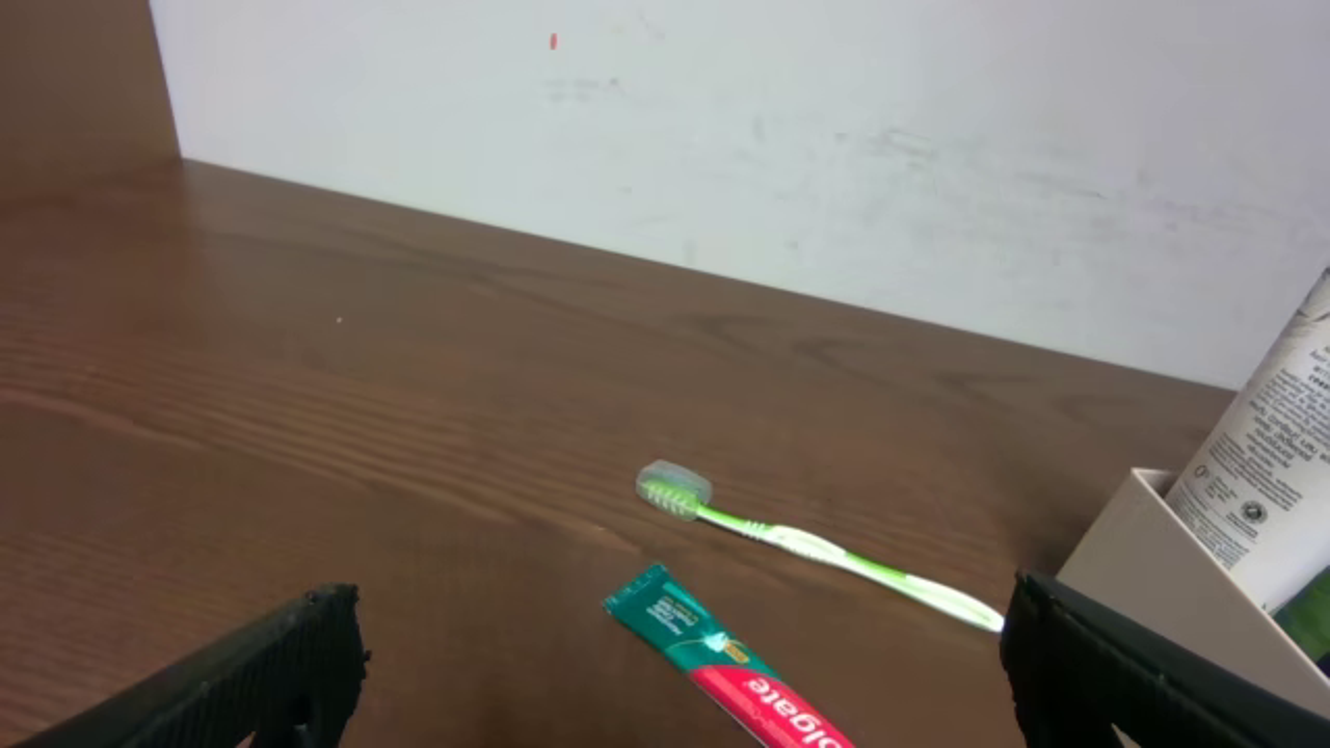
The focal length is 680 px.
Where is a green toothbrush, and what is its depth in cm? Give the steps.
Location: (672, 487)
Opposite edges: (639, 474), (990, 631)
Apparent size = √((990 - 639)² + (631 - 474)²) = 385 px
Real size ≈ 18.8 cm
Distance from the camera = focal length · real size / apparent size = 680 · 18.8 / 385 = 33.2 cm
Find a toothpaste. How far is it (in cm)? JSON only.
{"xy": [653, 605], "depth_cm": 29.1}
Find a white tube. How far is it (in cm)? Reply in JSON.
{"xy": [1249, 495], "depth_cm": 24.3}
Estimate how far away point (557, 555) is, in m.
0.32
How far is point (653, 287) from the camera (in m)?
0.58
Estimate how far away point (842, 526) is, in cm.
36.7
